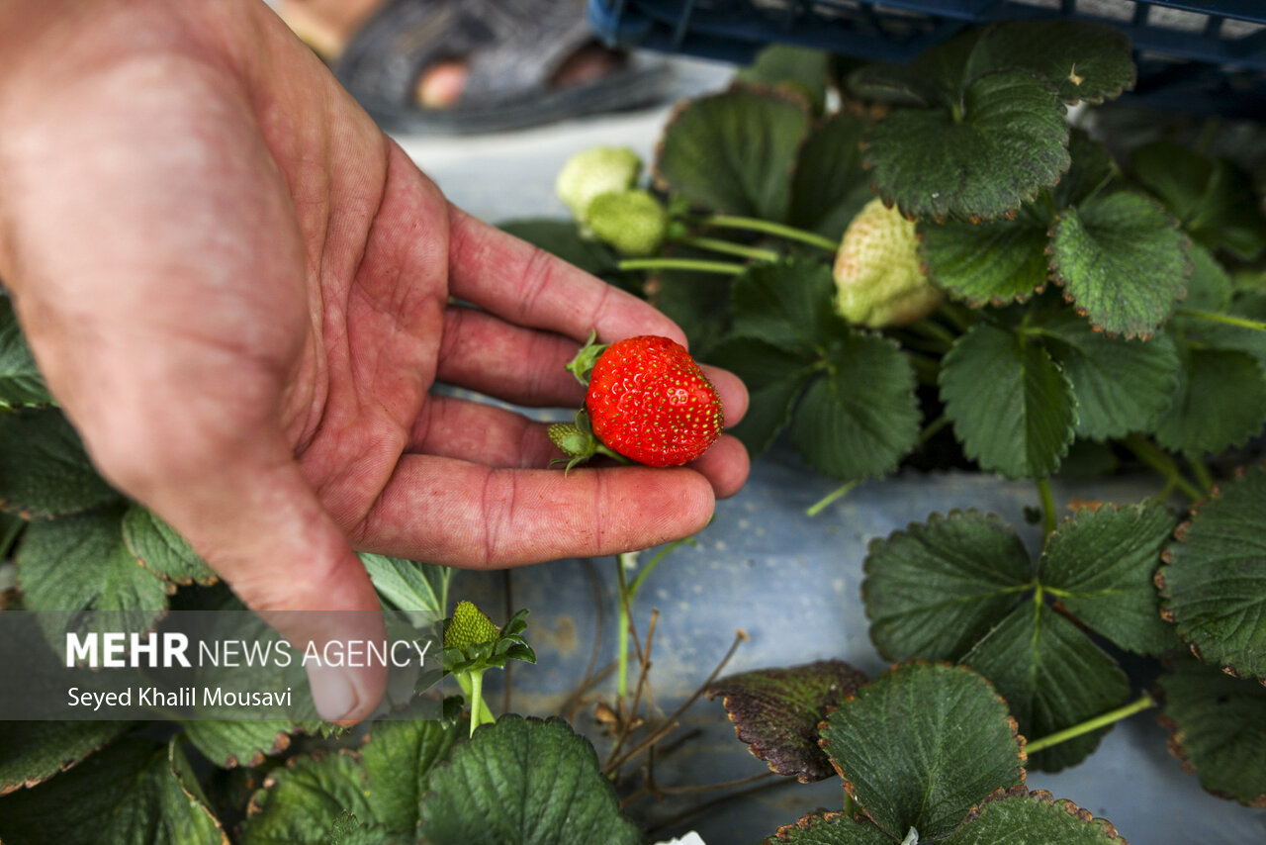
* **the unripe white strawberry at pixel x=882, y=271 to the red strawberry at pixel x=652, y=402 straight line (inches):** 3.4
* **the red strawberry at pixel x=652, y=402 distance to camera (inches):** 8.6
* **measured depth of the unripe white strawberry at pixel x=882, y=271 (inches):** 10.6
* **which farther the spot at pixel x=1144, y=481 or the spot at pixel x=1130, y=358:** spot at pixel x=1144, y=481
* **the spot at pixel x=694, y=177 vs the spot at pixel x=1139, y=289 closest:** spot at pixel x=1139, y=289
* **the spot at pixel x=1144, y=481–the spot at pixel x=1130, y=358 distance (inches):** 2.5
